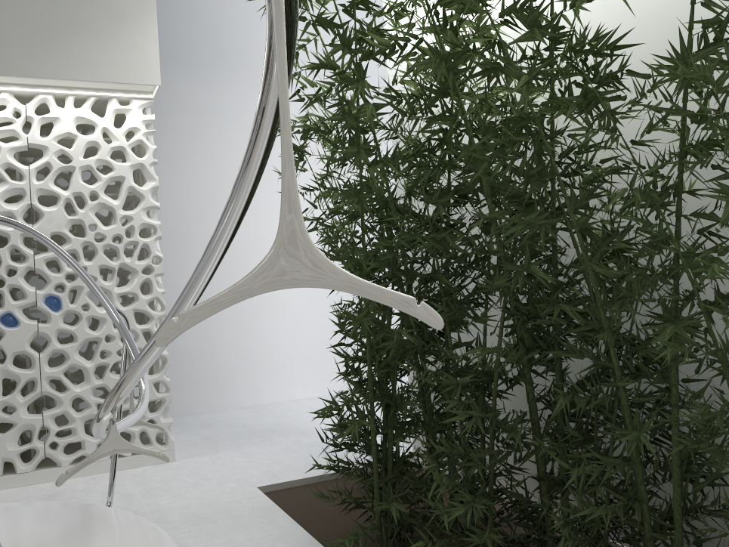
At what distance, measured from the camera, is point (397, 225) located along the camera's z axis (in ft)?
11.3

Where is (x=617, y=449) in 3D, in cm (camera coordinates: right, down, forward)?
(127, 88, 339)

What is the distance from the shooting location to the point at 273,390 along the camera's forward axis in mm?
8428

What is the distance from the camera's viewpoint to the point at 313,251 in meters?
0.96

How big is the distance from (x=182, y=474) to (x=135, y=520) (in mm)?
1495

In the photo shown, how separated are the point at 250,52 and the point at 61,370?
4.88 m

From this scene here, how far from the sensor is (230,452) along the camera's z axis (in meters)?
5.88

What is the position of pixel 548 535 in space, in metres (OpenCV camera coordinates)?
(0.84, 1.20, 3.08)

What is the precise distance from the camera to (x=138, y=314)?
6.66m

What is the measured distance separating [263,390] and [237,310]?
107cm

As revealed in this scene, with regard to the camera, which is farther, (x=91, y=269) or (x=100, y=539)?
(x=91, y=269)

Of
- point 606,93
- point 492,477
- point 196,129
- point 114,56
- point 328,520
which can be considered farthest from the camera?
point 196,129

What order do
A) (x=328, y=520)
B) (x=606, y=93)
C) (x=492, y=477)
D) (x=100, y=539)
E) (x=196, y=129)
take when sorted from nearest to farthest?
(x=606, y=93), (x=492, y=477), (x=100, y=539), (x=328, y=520), (x=196, y=129)

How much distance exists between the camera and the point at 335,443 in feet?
11.9

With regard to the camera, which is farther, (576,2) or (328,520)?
(328,520)

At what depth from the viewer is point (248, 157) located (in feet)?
5.30

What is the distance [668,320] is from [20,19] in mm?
4930

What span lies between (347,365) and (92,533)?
165 cm

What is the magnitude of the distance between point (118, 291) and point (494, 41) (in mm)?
3755

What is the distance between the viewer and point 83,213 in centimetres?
547

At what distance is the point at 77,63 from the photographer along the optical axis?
5133 mm

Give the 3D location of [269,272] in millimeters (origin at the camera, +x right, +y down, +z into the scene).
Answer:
(-136, -2, 958)
